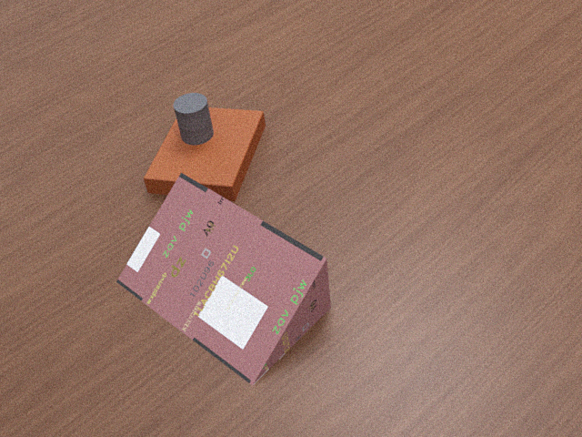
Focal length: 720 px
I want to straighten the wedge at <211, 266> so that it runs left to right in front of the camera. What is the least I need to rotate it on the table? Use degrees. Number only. 42
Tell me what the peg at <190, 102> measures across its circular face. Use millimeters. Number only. 22
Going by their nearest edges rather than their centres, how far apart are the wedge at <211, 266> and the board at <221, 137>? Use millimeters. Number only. 20
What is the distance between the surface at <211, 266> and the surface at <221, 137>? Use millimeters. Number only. 122
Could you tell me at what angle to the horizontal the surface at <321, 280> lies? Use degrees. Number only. 90
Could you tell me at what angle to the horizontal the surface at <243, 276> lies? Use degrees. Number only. 33
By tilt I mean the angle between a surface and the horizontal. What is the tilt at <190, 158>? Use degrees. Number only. 0
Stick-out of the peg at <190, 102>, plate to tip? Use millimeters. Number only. 26
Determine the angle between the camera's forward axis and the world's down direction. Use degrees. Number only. 45
